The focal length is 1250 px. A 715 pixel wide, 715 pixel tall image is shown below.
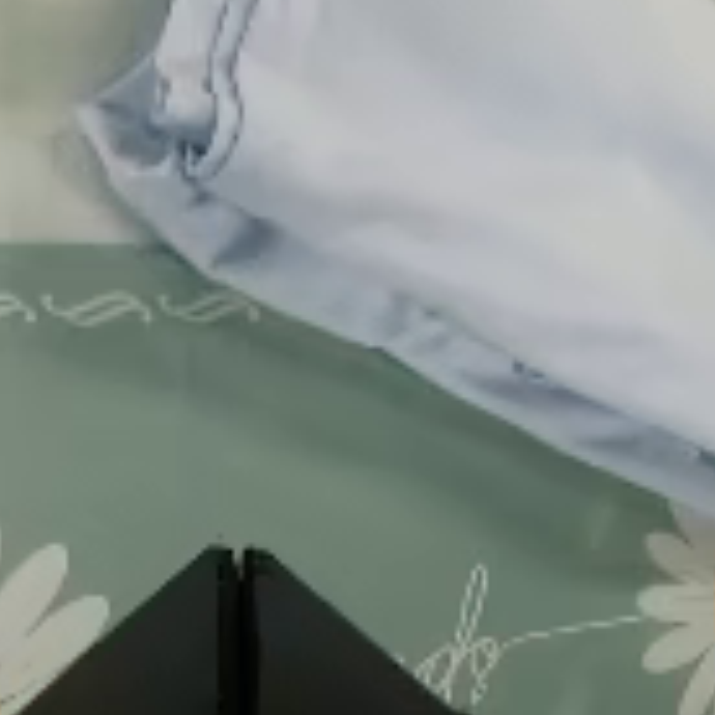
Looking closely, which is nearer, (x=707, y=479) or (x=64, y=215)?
(x=64, y=215)

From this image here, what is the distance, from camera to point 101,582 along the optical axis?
1.112 ft

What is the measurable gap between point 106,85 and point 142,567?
0.448ft

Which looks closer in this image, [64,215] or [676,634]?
[64,215]

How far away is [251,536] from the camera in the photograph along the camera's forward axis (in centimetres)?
36.5

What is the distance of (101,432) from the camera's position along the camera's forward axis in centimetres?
34.3

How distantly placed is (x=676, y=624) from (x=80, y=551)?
22.9 centimetres

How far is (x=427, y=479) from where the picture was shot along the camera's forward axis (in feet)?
1.31

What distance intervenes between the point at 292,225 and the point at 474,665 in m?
0.15

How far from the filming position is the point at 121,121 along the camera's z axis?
352 mm

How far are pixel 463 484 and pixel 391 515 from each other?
3.0 centimetres

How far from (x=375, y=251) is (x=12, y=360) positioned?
11.7 cm

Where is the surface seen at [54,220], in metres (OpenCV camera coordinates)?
(-0.083, -0.038, 0.340)

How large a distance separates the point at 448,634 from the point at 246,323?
0.397 ft

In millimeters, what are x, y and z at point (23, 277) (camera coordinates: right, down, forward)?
(-91, -22, 334)

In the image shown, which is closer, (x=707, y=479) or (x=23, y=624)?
(x=23, y=624)

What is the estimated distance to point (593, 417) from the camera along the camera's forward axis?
17.12 inches

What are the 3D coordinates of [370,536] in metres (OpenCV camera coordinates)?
(0.004, 0.056, 0.388)

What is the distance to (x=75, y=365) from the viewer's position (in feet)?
1.12

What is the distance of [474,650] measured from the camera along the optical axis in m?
0.41

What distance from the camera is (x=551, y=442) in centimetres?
42.9
